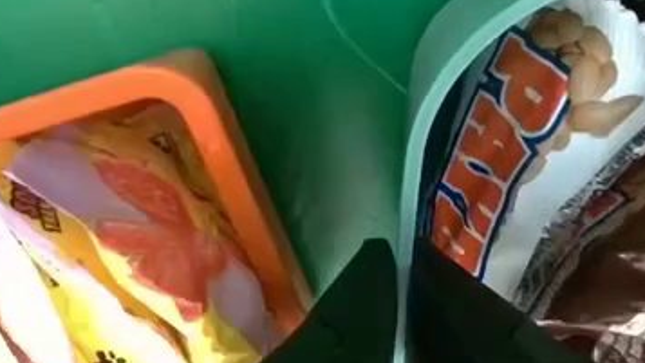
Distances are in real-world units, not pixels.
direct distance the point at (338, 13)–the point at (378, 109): 2.6 cm.
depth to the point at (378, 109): 14.7 cm.
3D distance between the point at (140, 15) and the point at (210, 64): 2.0 cm.
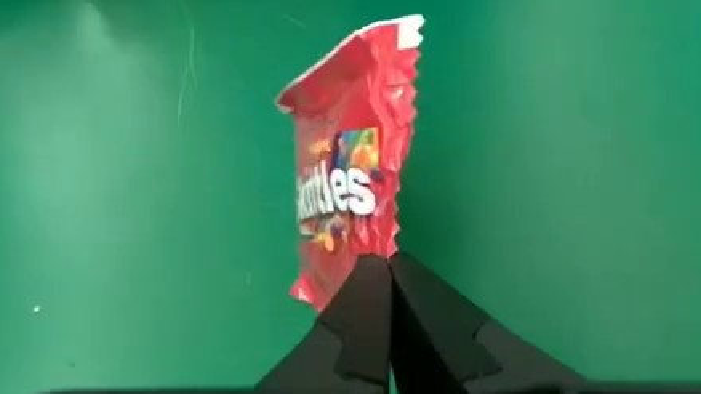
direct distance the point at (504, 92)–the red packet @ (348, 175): 8.5 cm.
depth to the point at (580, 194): 16.2 cm.
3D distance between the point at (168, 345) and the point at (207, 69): 11.6 cm.
